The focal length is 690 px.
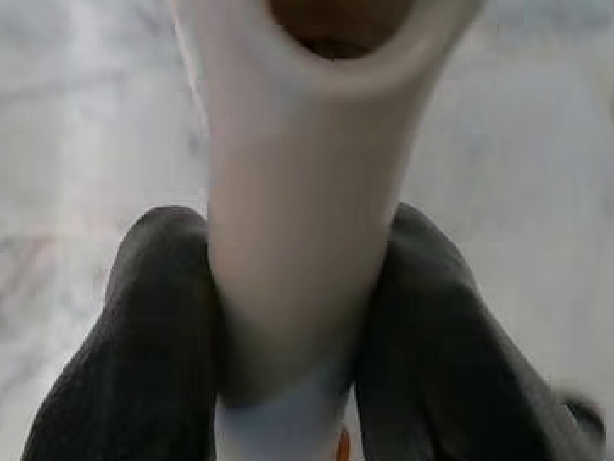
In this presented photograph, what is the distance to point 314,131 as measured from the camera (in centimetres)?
6.2

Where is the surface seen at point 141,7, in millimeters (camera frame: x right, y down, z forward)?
(-165, -223, 675)

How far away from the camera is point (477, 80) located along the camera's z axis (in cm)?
69.9

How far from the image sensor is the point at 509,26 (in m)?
0.706

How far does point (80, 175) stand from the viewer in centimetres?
66.4

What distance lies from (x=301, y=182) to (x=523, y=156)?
0.674 metres

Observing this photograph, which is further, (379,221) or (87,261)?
(87,261)

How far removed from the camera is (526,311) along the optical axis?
0.697 meters

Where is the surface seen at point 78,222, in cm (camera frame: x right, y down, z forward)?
(-22.4, -0.7, 66.2)

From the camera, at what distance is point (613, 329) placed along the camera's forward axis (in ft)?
2.324

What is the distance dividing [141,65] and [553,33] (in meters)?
0.410

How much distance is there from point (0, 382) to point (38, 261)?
0.123 meters

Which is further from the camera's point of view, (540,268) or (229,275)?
(540,268)

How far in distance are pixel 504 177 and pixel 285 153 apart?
0.665 metres

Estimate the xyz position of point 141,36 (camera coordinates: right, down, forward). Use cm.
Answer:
(-16.5, -19.4, 67.4)

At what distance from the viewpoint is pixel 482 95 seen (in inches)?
27.53

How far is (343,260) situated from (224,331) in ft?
0.053

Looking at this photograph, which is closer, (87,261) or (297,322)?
(297,322)

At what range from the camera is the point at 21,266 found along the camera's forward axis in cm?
65.8

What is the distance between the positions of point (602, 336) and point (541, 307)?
0.066 meters

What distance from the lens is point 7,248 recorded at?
657mm
